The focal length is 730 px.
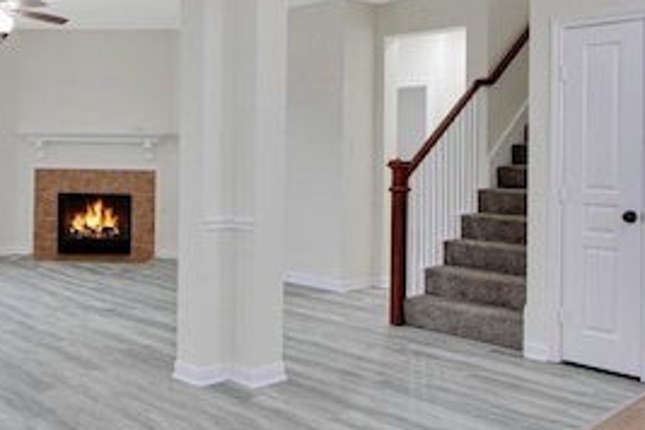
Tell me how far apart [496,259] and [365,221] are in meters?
1.72

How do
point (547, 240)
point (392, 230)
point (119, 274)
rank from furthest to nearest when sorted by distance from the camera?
point (119, 274)
point (392, 230)
point (547, 240)

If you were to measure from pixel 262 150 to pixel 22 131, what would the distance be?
588 cm

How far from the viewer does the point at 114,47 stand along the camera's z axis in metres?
8.98

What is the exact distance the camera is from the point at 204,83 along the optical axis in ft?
13.5

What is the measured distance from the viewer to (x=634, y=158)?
15.1 feet

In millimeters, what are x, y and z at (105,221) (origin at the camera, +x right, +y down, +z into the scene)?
(-2828, 64, 9260)

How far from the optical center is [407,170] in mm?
5959

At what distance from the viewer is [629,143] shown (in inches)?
182

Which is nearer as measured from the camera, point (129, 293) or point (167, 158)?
point (129, 293)

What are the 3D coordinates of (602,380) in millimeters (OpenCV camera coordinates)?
(1650, 965, 4672)

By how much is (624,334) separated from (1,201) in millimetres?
7220

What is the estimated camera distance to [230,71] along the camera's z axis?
4.22 metres

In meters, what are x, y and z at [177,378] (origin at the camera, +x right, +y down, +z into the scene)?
(-0.86, 0.94, 4.32)

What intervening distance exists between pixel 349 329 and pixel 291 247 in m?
1.98

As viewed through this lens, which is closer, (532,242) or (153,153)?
(532,242)

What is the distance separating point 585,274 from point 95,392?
3.08 m

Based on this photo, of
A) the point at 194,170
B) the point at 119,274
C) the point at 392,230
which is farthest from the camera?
the point at 119,274

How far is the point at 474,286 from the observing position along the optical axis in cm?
573

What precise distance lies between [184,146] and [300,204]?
3.18 meters

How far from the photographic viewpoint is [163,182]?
920cm

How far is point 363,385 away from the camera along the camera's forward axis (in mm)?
4366

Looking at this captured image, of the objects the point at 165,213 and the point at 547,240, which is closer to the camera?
the point at 547,240
